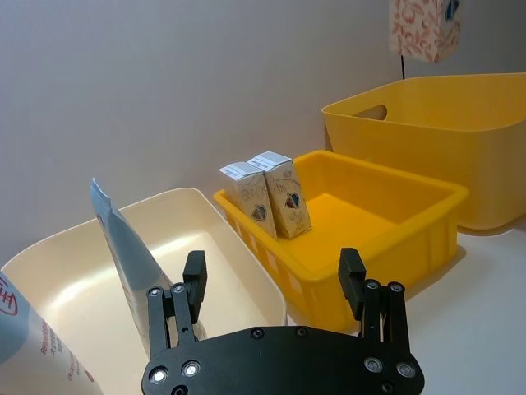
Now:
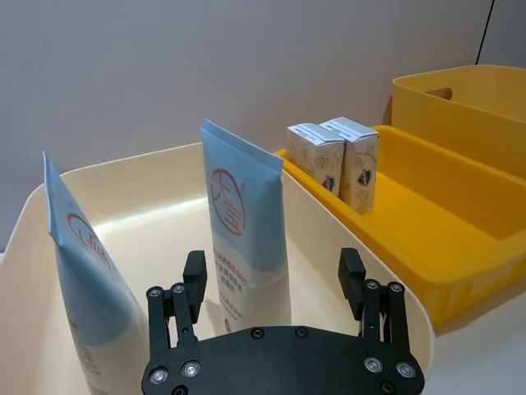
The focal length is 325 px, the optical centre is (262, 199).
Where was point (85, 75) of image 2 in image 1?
[40, 158]
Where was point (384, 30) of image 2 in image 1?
[300, 70]
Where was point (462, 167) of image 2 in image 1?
[377, 175]
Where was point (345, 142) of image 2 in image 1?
[263, 173]
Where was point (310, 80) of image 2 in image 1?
[242, 124]
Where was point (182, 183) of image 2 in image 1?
[143, 234]
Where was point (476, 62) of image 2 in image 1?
[403, 78]
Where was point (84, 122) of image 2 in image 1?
[46, 197]
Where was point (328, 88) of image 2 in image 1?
[262, 128]
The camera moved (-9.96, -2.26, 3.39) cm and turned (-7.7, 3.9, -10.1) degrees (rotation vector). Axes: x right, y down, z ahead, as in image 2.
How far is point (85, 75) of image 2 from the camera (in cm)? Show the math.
Match in image 1: (40, 158)
Lens distortion: small
With the camera's turn undone = (40, 158) rotated by (7.7, -3.9, 10.1) degrees = (13, 65)
Parallax in x = 13 - 85 = -72 px
Pixels from centre = 13 - 262 = -249 px
Depth = (focal length · move right - pixels from centre · move ahead) / parallax = (325 · (-9.96) - (-249) · 3.39) / (-72) = (-3237 - (-844.11)) / (-72) = -2392.89 / (-72) = 33.2 cm
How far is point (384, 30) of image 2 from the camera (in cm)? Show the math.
Match in image 1: (300, 70)
Lens distortion: small
With the camera's turn undone = (300, 70) rotated by (7.7, -3.9, 10.1) degrees = (307, 25)
Parallax in x = 307 - 384 = -77 px
Pixels from centre = 307 - 262 = 45 px
Depth = (focal length · move right - pixels from centre · move ahead) / parallax = (325 · (-9.96) - 45 · 3.39) / (-77) = (-3237 - 152.55) / (-77) = -3389.55 / (-77) = 44.0 cm
